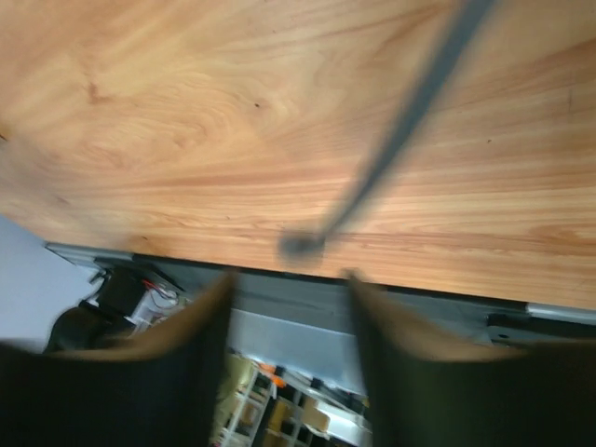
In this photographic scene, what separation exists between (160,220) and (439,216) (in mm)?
258

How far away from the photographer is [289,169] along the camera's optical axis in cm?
19.5

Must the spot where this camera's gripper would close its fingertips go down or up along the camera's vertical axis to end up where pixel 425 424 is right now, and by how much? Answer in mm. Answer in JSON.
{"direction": "down", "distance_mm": 24}

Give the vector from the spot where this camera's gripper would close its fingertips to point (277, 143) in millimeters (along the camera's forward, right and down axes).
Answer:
(31, -7, -59)

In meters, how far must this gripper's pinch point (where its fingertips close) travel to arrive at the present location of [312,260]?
0.142

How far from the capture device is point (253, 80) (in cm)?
15.1

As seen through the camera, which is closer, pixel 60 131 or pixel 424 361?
pixel 424 361

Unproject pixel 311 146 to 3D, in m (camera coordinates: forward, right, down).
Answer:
(0.173, 0.008, -0.036)

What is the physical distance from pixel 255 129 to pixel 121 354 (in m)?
0.133

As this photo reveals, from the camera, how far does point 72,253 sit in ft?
2.260

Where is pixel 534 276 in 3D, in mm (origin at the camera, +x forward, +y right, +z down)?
(194, 131, 30)

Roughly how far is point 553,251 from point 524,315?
7.8cm

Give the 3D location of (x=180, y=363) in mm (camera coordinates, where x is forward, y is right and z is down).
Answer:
(95, -30, 37)

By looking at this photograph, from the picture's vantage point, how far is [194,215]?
30.2cm

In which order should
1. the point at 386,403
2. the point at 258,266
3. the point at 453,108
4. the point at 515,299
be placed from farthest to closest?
the point at 258,266 → the point at 515,299 → the point at 453,108 → the point at 386,403

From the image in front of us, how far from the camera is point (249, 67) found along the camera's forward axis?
0.146 metres

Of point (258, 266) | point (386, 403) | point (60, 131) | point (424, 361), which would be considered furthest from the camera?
point (258, 266)

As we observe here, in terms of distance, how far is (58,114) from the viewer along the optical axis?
24.0 centimetres

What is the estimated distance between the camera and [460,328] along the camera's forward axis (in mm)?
82

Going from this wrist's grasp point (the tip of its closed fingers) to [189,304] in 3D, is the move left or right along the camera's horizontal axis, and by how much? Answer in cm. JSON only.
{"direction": "left", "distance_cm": 2.9}

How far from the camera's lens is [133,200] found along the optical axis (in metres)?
0.326

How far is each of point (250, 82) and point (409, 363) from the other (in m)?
0.122

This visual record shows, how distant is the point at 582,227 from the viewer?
15.2 centimetres

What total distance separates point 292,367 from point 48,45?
80.0 cm

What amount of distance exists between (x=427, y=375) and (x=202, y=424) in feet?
0.251

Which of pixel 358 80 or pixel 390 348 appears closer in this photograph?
pixel 390 348
